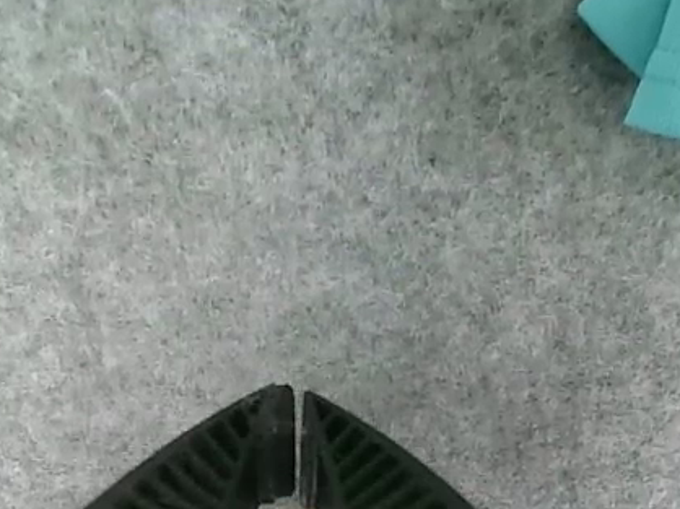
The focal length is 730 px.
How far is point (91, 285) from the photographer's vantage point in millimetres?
204

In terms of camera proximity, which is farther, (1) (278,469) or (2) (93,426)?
(2) (93,426)

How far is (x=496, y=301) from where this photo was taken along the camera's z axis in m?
0.20

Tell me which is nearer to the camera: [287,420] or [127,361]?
[287,420]

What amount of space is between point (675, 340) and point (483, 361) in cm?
5.4

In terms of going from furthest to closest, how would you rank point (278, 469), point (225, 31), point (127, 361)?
point (127, 361)
point (225, 31)
point (278, 469)

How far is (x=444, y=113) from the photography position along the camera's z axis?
18.9 cm

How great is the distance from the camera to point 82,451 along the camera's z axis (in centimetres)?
21.9

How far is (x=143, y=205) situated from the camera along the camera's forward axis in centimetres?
19.7

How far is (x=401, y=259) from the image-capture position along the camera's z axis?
200 mm

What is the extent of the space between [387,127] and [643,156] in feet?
0.22

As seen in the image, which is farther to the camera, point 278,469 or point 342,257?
point 342,257

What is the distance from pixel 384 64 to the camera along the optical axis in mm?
186

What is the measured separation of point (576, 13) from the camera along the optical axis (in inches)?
7.14

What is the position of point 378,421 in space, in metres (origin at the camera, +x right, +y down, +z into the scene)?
(0.011, 0.050, 0.215)

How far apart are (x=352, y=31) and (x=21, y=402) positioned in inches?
5.55

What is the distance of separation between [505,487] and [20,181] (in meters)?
0.16

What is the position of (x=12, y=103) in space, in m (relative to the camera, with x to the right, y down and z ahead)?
(-0.083, -0.038, 0.190)

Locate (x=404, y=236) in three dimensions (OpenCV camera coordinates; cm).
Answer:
(1.7, -0.5, 19.8)

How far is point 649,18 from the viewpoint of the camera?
166 millimetres

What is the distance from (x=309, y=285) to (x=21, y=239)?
3.10 inches

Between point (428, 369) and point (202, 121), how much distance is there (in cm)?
9.3

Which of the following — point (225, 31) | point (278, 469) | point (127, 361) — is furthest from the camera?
point (127, 361)
